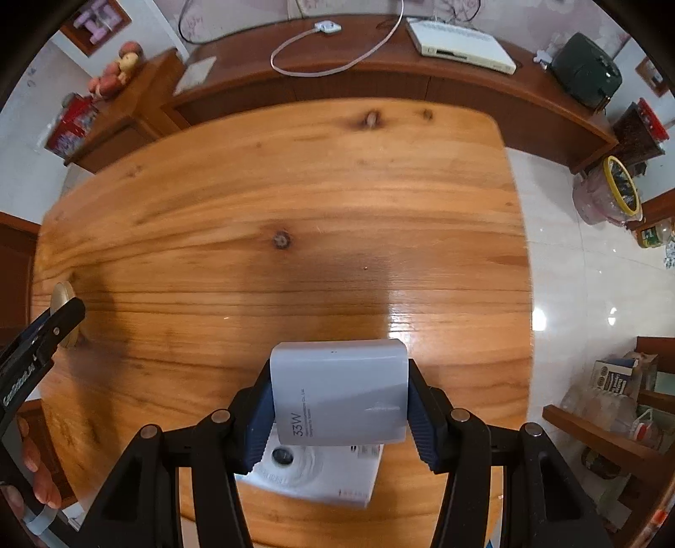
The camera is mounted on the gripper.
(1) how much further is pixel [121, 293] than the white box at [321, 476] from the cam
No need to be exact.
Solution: 45 mm
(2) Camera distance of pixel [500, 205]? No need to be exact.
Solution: 146 mm
